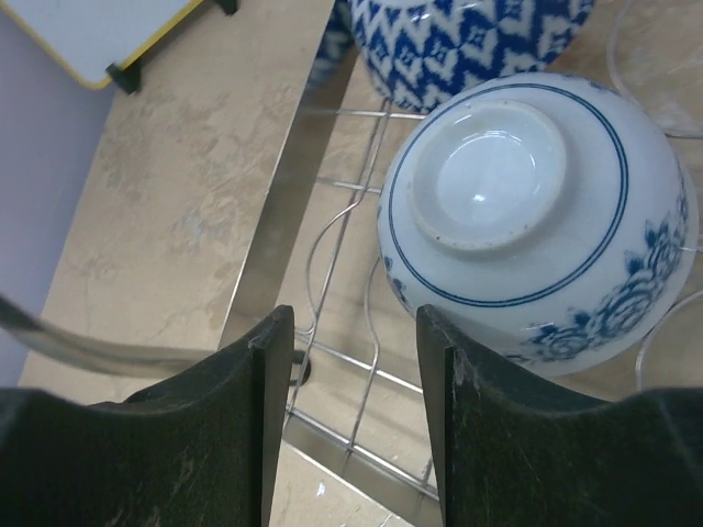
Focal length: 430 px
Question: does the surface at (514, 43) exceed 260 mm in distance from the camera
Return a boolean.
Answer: false

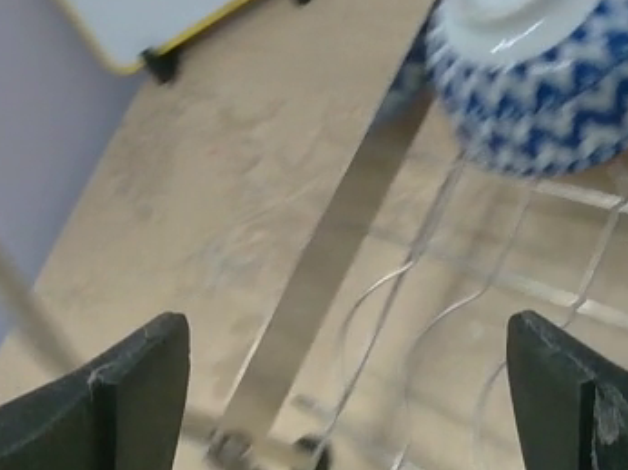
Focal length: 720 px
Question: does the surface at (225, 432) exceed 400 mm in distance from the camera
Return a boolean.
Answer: false

